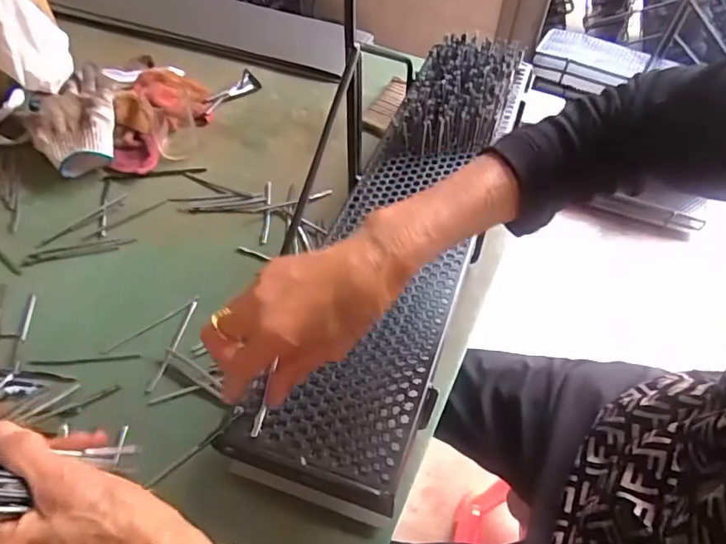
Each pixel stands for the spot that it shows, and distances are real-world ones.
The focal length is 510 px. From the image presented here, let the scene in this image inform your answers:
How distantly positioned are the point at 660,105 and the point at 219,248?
1.532ft

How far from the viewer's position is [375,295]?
0.318 meters

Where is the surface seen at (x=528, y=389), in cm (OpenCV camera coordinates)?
(17.9, 12.6, 53.5)

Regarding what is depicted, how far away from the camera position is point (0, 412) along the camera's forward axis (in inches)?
19.03

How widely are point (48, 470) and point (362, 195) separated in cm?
35.4

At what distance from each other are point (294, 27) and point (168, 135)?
0.432 meters

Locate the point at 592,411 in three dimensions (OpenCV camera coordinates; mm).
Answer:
(245, 149, 527)

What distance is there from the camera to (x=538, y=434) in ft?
1.730

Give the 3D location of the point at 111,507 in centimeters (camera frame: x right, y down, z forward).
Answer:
(-14.2, 13.4, 30.0)

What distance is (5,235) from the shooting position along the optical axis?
0.622 meters

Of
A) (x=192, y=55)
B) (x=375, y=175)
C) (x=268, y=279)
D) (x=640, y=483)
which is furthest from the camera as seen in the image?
(x=192, y=55)

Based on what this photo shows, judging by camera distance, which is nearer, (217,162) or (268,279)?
(268,279)

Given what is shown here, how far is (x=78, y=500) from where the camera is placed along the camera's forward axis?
0.983 feet

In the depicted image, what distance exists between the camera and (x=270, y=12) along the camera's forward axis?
98.5 cm

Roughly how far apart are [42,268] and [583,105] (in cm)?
57.0

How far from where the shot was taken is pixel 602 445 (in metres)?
0.442

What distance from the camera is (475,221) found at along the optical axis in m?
0.341

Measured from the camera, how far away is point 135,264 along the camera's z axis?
1.954 feet

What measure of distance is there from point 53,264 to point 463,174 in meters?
0.478

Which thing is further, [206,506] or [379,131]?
[379,131]

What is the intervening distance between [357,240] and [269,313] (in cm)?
7.3

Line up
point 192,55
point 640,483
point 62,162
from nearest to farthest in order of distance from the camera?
point 640,483, point 62,162, point 192,55
